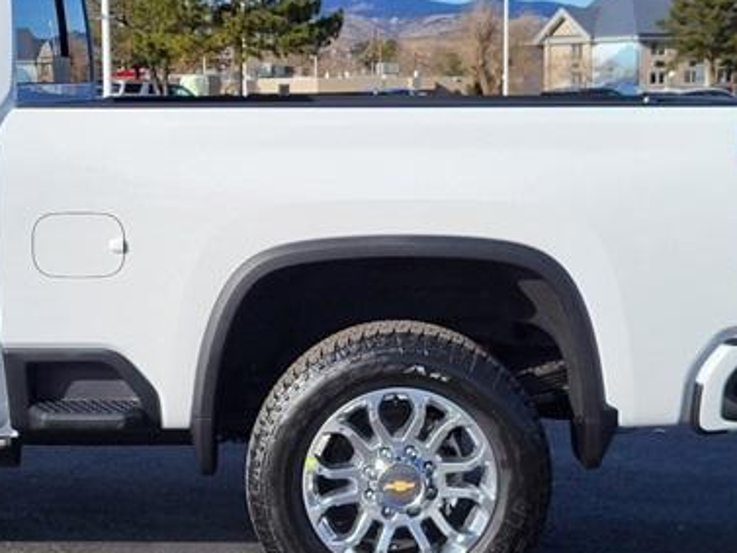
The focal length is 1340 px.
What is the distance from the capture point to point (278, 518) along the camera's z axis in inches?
161

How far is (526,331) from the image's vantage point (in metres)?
4.65

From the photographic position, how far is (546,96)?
4.66m

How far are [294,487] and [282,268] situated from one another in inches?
26.5

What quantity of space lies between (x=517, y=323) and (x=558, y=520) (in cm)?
114

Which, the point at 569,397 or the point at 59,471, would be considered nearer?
the point at 569,397

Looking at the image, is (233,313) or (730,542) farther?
(730,542)

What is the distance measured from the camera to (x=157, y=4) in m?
44.4

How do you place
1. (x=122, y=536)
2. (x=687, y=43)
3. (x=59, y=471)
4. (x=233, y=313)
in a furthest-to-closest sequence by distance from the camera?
(x=687, y=43) > (x=59, y=471) > (x=122, y=536) > (x=233, y=313)

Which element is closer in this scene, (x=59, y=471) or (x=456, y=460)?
(x=456, y=460)

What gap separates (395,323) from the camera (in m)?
4.25

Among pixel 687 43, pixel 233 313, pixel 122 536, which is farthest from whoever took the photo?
pixel 687 43

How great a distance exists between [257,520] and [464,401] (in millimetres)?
739

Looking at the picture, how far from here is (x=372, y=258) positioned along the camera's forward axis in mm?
4186

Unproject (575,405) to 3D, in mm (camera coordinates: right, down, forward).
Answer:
(644, 401, 4184)

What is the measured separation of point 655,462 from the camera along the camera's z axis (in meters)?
6.27

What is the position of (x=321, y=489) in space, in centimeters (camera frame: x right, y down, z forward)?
(-15, 67, 418)

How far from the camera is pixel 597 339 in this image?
4130mm

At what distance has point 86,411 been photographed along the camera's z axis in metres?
4.18

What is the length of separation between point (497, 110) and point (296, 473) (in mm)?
1269

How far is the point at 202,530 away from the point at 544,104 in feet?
7.08

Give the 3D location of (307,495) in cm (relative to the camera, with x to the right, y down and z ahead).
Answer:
(-19, 68, 412)

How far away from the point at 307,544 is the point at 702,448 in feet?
9.91
